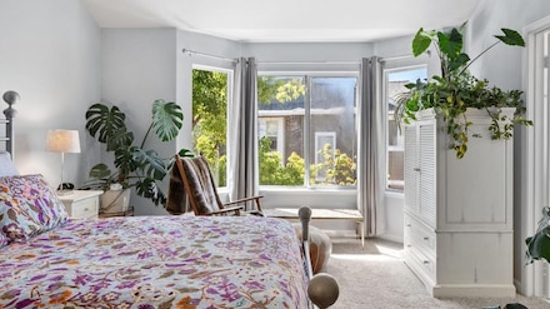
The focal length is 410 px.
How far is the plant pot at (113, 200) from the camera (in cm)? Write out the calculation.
Opposite edges: (100, 201), (130, 201)
Physical size ≈ 28.5 cm
Size in pixels = 130 − 100 = 30 px
Depth = focal length × physical size ÷ size in pixels = 410 × 28.5 ÷ 30 = 389.5 cm
